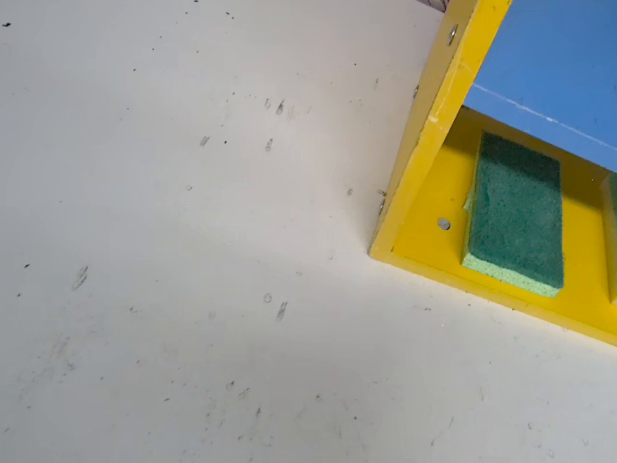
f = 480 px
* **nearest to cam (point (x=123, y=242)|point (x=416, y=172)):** point (x=416, y=172)
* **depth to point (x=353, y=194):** 0.339m
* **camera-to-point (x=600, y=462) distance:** 0.255m
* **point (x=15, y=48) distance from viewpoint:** 0.365m
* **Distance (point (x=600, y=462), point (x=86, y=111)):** 0.374m
